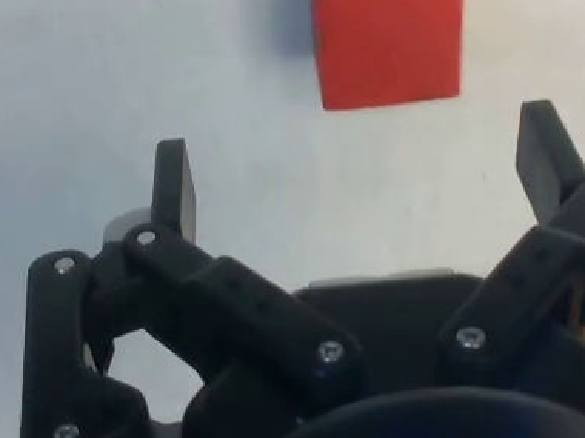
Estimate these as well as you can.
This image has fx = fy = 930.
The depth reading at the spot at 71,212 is 424 millimeters.
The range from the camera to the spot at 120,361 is 480 millimeters.
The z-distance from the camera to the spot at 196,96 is 392 millimeters.
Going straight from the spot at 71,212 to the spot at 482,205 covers 187 millimeters.
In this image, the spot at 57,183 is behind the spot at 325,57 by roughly 86 millimeters.
